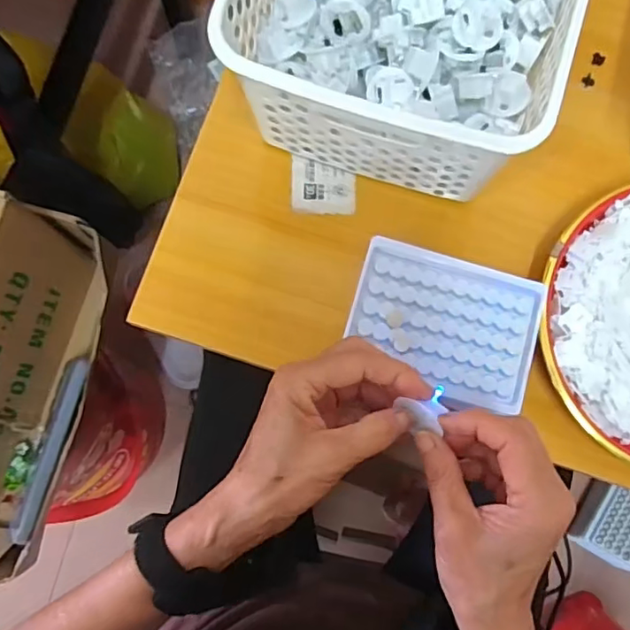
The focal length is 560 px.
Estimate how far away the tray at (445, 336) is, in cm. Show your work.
Opposite edges: (352, 303), (533, 355)
Actual size ≈ 13.3 cm
Apparent size = √((533 - 352)² + (355 - 303)²) = 188 px
Depth = focal length × actual size / apparent size = 560 × 13.3 / 188 = 39.6 cm
